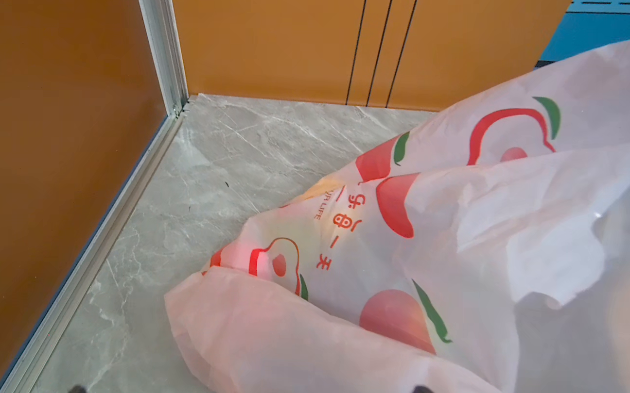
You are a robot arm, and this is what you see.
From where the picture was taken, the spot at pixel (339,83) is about 634 millimetres away.
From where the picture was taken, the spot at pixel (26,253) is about 299 millimetres away.
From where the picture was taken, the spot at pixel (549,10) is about 563 millimetres away.
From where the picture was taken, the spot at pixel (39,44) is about 302 millimetres away.
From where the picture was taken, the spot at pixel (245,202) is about 440 millimetres away.
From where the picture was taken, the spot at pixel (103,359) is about 282 millimetres away.
